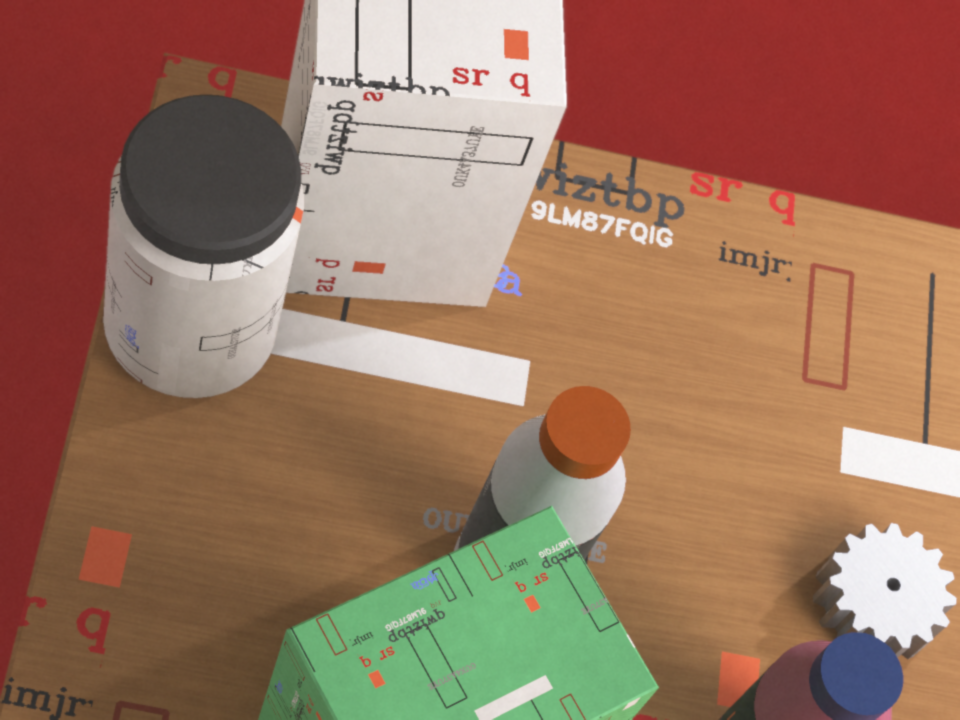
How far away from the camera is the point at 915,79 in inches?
73.94

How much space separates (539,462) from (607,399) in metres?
0.03

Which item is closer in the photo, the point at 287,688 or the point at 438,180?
the point at 287,688

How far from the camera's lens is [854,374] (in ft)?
3.05

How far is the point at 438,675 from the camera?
66.4 cm

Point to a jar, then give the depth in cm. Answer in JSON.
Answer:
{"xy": [200, 244], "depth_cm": 75.6}

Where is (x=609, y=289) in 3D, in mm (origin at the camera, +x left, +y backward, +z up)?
(-57, -927, 31)

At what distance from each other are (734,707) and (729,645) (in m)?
0.06

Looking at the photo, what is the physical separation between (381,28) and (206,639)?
245mm

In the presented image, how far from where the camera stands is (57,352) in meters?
1.61

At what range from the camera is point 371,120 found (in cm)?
77.7

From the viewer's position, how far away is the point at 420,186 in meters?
0.82

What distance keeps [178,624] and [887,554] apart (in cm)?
28.8

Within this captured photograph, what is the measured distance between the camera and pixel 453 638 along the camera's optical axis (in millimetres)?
670

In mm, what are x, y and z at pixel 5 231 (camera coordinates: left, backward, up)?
(368, -1649, 100)

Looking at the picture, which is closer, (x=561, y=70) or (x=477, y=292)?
(x=561, y=70)

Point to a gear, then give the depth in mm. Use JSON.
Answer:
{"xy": [885, 589], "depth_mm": 862}

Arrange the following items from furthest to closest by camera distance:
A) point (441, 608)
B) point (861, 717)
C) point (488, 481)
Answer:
point (488, 481) → point (861, 717) → point (441, 608)

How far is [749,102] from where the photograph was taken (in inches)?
72.20
